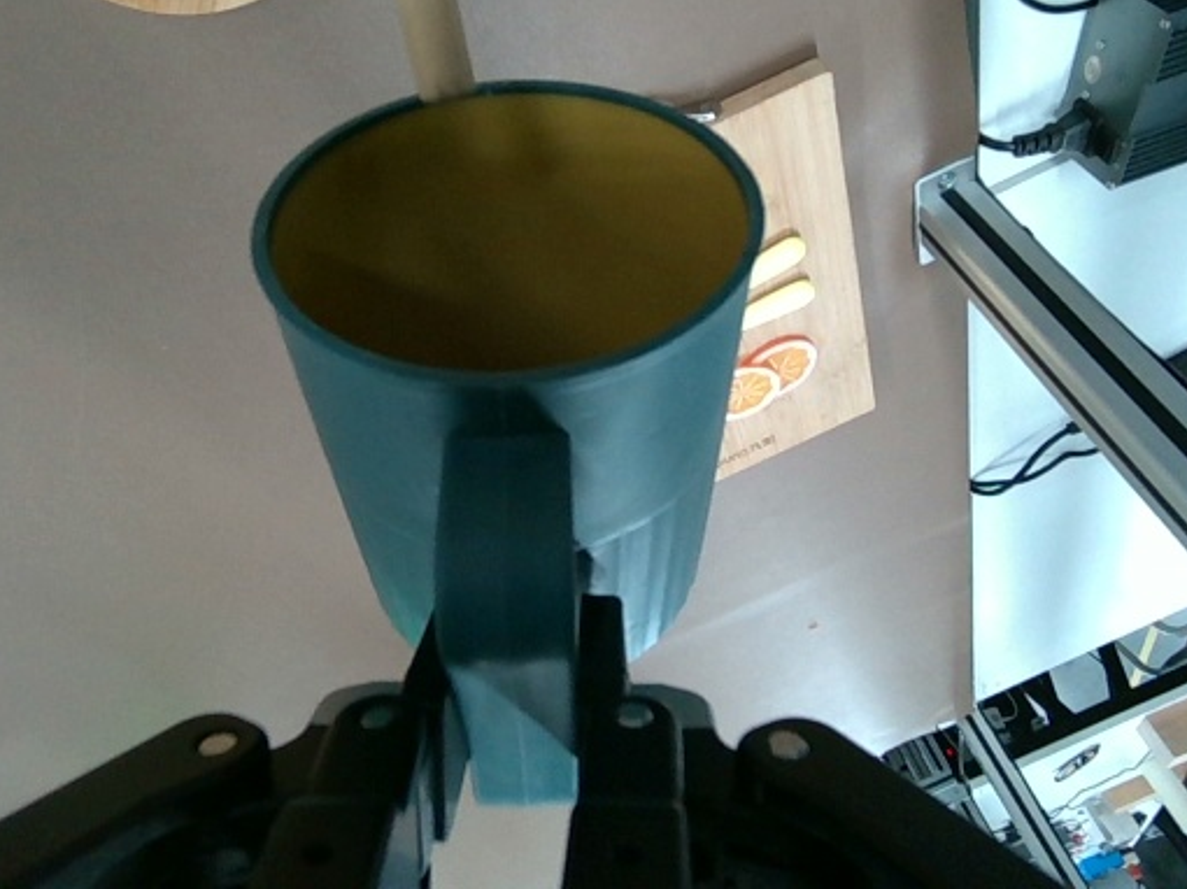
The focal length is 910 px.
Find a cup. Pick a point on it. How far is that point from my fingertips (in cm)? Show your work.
Where the fingertips would meet: pixel (525, 681), depth ≈ 16.4 cm
Cup: pixel (506, 271), depth ≈ 19.5 cm
Forward = object depth − fingertip depth = 19.5 − 16.4 = 3.1 cm
Right of the fingertips ≈ -0.6 cm
Down from the fingertips ≈ -7.7 cm
Total distance = √(forward² + right² + down²) = √(3.1² + (-0.6)² + (-7.7)²) = 8.3 cm
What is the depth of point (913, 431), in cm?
78.9
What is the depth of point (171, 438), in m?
0.532
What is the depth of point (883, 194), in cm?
56.3
